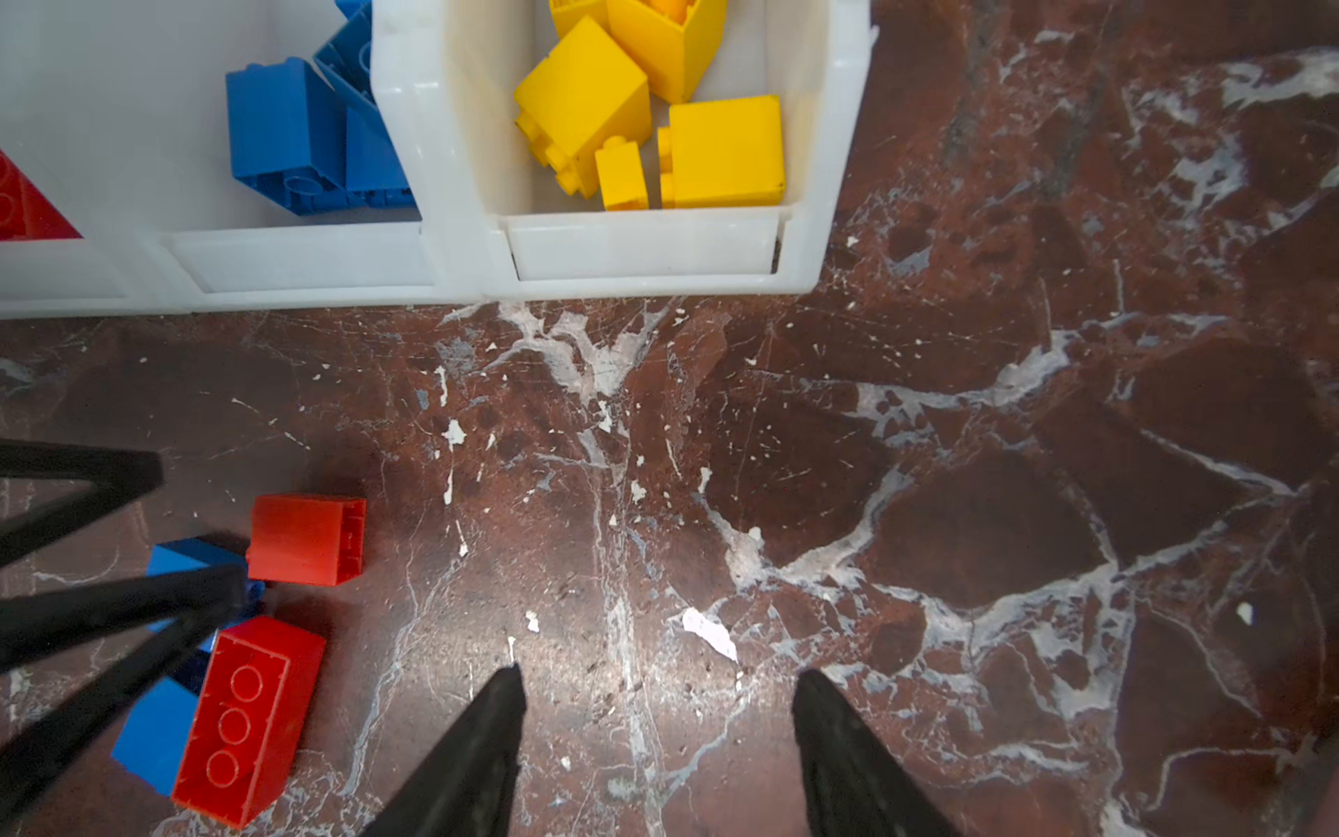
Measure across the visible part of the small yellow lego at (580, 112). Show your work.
Physical size ≈ 4.8 cm
Endpoints: (536, 158), (632, 61)
Size in the image = √((632 - 536)² + (158 - 61)²) = 136 px
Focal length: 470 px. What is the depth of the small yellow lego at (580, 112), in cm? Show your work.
Depth = focal length · physical size / size in the image = 470 · 4.8 / 136 = 16.6 cm
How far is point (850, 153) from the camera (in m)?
0.196
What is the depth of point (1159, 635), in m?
0.181
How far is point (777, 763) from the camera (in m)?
0.189
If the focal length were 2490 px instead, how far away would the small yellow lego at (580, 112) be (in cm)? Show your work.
Depth = focal length · physical size / size in the image = 2490 · 4.8 / 136 = 87.9 cm
